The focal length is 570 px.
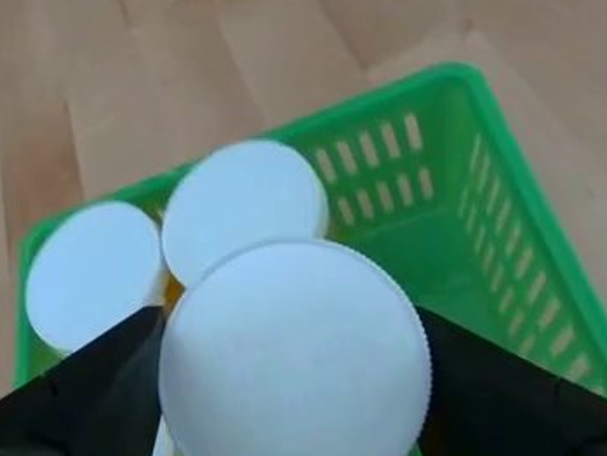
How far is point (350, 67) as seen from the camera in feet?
0.81

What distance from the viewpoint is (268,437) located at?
0.09m

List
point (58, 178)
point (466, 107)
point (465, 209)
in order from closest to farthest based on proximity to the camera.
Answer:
point (466, 107) → point (465, 209) → point (58, 178)

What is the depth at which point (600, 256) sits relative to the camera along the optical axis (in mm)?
181

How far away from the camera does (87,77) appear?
303 mm

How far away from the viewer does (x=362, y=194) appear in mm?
191

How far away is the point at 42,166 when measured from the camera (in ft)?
0.92

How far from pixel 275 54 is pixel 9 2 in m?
0.23

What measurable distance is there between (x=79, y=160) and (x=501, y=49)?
0.646 feet

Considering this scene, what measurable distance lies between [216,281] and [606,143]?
15.8 cm

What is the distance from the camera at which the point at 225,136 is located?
25.0 centimetres

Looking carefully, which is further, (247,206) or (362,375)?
(247,206)

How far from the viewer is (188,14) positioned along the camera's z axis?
11.75 inches

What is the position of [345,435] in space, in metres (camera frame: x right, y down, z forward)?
(0.006, 0.032, 0.086)

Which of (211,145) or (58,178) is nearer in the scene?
(211,145)

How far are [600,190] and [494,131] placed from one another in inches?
2.55

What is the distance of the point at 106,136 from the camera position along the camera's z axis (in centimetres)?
27.5

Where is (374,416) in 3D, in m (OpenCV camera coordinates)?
(0.010, 0.029, 0.086)

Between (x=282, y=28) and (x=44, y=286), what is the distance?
175 millimetres

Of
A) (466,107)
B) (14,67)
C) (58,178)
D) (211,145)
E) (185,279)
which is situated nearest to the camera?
(185,279)

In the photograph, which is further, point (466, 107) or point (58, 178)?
point (58, 178)

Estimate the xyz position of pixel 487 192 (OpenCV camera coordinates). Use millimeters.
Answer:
(49, -9, 159)
